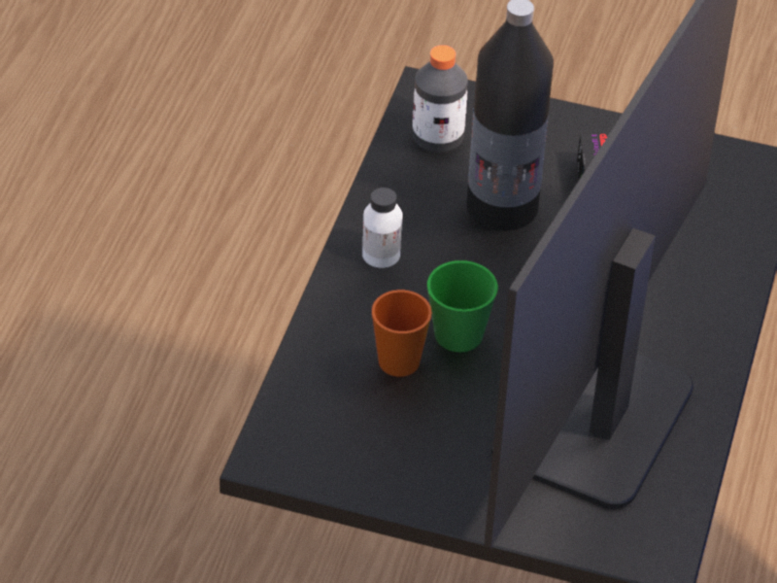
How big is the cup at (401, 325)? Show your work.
Actual size ≈ 9.6 cm
Edges: (401, 291), (401, 375)
Size in the image = 375 − 291 = 84 px
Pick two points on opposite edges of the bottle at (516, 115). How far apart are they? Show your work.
Actual size ≈ 8.6 cm
Edges: (473, 112), (547, 118)
Size in the image = √((547 − 473)² + (118 − 112)²) = 74 px
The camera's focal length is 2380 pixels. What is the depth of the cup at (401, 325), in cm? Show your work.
Distance = focal length × actual size ÷ size in the image = 2380 × 9.6 ÷ 84 = 272.0 cm
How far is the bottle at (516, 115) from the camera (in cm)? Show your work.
Distance = focal length × actual size ÷ size in the image = 2380 × 8.6 ÷ 74 = 276.6 cm
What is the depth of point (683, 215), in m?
2.725
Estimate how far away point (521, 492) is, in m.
2.442
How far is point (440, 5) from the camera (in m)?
4.624
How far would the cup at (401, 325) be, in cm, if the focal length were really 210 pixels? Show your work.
Distance = focal length × actual size ÷ size in the image = 210 × 9.6 ÷ 84 = 24.0 cm
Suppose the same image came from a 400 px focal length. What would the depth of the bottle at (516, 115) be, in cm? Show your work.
Distance = focal length × actual size ÷ size in the image = 400 × 8.6 ÷ 74 = 46.5 cm
